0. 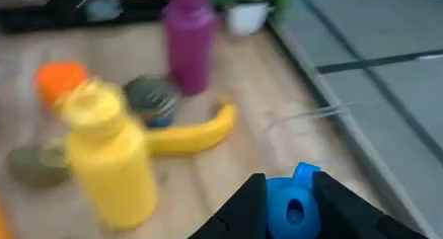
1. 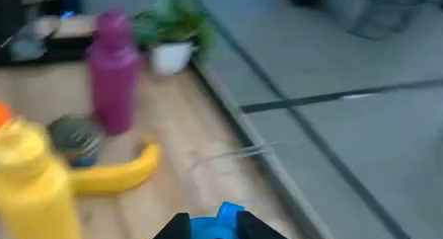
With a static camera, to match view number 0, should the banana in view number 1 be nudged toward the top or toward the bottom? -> Toward the top.
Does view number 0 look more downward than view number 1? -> Yes.
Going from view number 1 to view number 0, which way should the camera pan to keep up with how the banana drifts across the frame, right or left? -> Right.
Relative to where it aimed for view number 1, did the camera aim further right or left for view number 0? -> Left.
